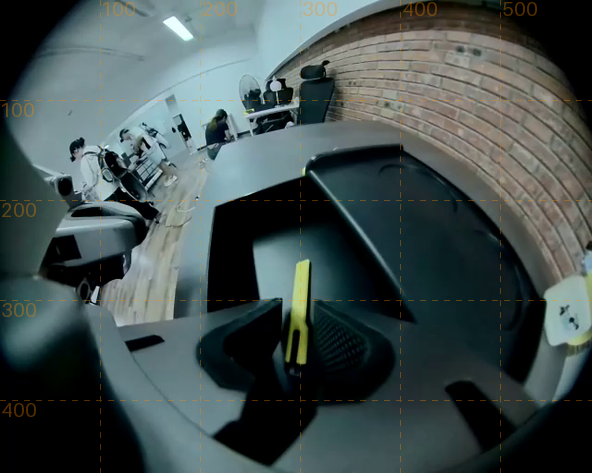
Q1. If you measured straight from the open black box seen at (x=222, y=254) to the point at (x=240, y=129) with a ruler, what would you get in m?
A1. around 4.729 meters

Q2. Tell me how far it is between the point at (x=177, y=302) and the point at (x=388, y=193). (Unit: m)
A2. around 0.253 meters

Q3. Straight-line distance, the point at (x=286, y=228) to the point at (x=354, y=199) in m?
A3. around 0.097 meters

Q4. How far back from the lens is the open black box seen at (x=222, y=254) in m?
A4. around 0.124 meters

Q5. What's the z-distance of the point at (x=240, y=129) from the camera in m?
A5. around 3.333 meters

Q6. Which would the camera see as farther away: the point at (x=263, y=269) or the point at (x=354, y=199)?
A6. the point at (x=263, y=269)

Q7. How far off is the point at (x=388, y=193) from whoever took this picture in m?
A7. around 0.100 meters

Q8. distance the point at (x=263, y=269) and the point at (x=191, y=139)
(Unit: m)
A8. around 5.383 meters

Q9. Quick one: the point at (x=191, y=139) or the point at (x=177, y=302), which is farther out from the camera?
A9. the point at (x=191, y=139)

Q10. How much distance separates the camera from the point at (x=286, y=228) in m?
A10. around 0.176 meters

